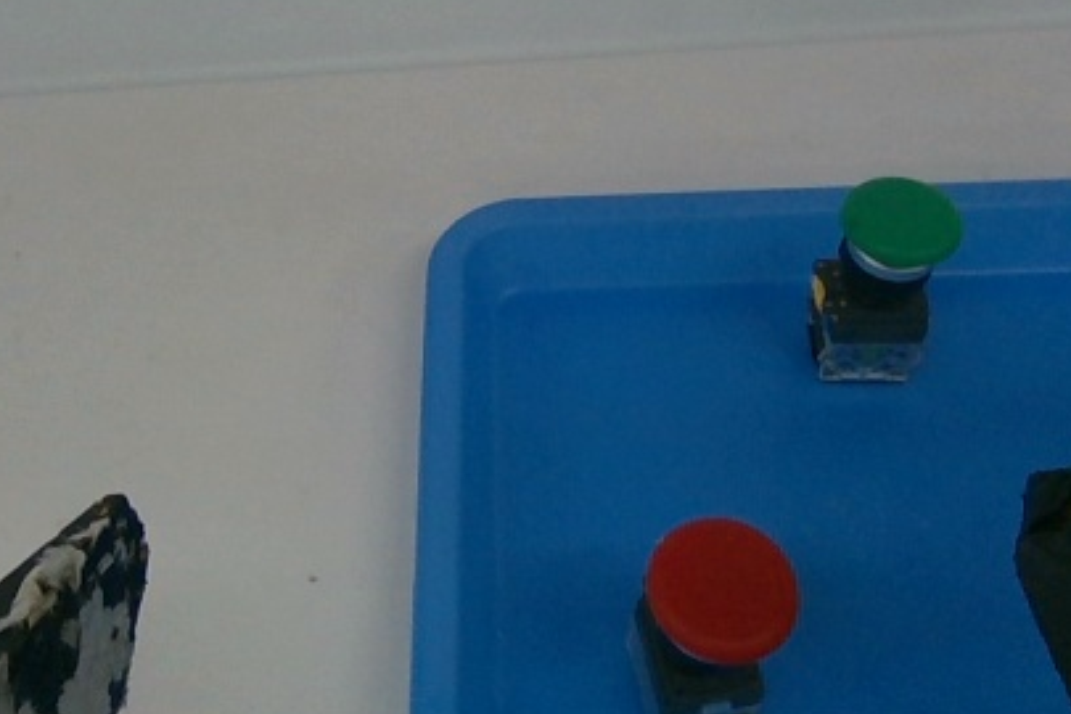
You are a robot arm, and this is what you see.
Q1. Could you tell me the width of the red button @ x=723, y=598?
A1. 3.7 centimeters.

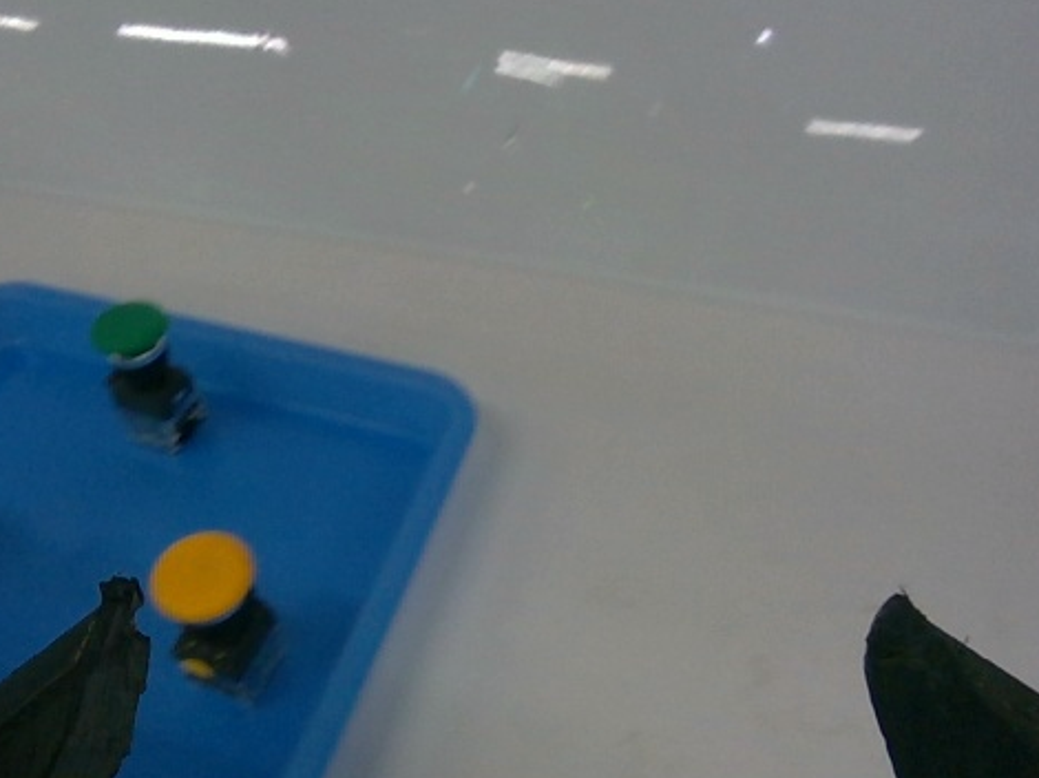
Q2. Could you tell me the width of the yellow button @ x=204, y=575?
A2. 3.8 centimeters.

